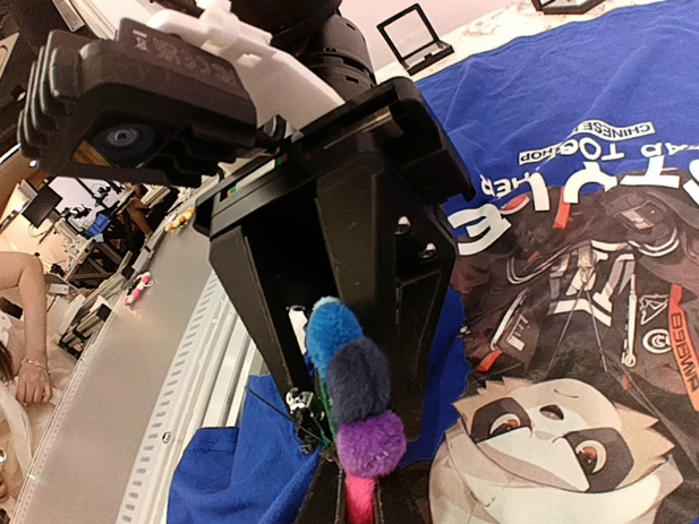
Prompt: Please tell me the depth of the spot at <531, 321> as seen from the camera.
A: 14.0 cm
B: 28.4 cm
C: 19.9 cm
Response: A

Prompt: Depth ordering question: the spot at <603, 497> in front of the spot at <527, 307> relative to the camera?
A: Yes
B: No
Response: A

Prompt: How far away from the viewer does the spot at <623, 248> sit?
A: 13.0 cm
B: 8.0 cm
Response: A

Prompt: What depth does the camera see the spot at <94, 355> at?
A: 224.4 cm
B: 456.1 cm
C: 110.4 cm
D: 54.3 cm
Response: D

